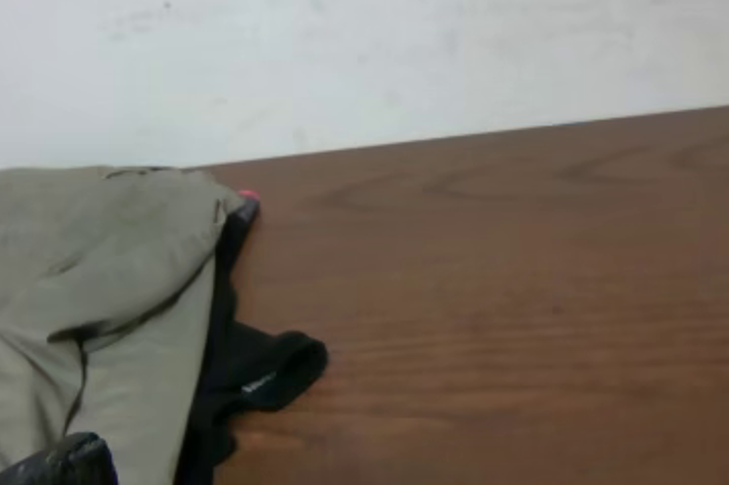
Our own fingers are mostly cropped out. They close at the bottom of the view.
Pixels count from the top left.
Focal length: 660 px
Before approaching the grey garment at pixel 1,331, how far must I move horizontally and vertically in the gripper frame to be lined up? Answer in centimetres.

It's 19.6 cm to the left and 10.2 cm down.

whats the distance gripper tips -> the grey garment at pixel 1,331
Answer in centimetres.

28.4 cm away.

